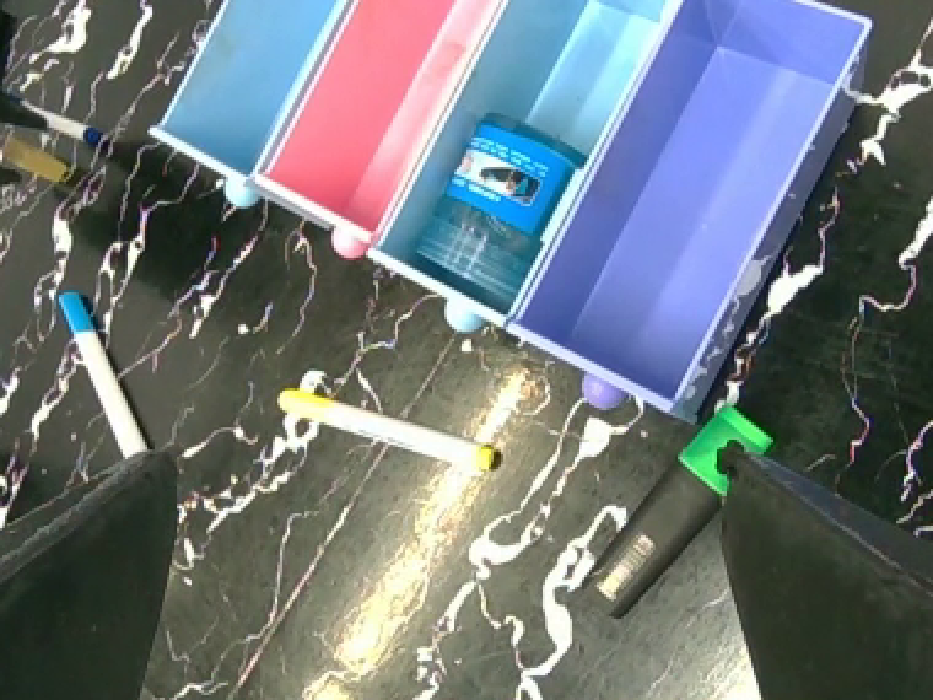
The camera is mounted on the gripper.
- Give the straight-line distance between the yellow-and-white pen and the tool tip.
- 0.349m
- Based on this wrist cam shot, is the green cap left of where the TCP is now?
- no
- What distance lies between the green-capped marker and the tips of the gripper?
- 0.290m
- How much further along its pointing direction must the tool tip go to reach the level of the green cap?
- 0.159m
